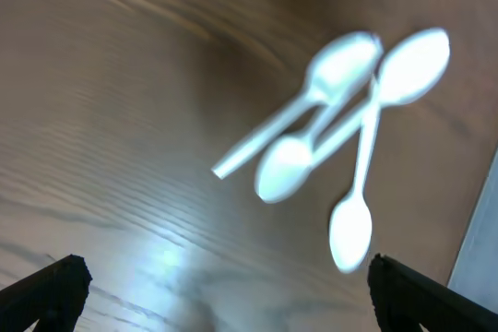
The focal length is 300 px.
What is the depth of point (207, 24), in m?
0.255
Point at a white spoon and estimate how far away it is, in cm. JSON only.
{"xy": [343, 64], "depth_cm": 25.5}
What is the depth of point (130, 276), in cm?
27.8
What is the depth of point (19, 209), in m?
0.269
